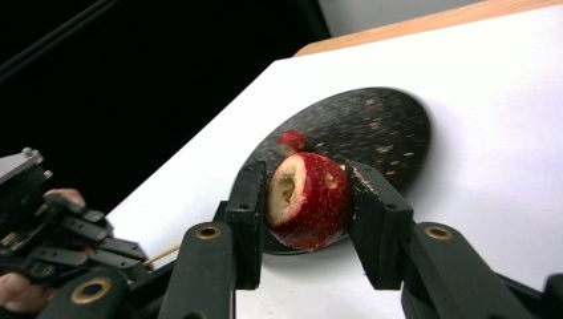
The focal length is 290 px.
Q: At what distance from the camera does the point at x=306, y=257 appear? Answer in inches. Answer in JSON.
A: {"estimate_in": 9.1}
Q: what is distance between the point at x=280, y=29 and the point at x=417, y=51
Answer in inches. Answer in JSON.
A: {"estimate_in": 41.8}
Q: Is the point at x=63, y=166 nearer to the camera than the point at x=102, y=282, or the other way round? Answer in JSON.
A: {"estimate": "point at x=102, y=282"}
Q: Compute the depth difference, the point at x=280, y=29 minus the point at x=68, y=161. Answer in inches. Answer in JSON.
A: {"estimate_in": 12.0}
Q: Order the point at x=417, y=51 and the point at x=195, y=108 by distance to the camera: which is closest? Answer in JSON.
A: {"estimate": "point at x=417, y=51"}
Q: Estimate, in the real 3D scene, the distance from the point at x=306, y=257 to the point at x=102, y=282. Answer in inches. Answer in JSON.
A: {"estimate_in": 7.6}
Q: Estimate the distance that separates the point at x=68, y=161 and the point at x=195, y=108. Answer in inches. Answer in JSON.
A: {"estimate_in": 19.1}
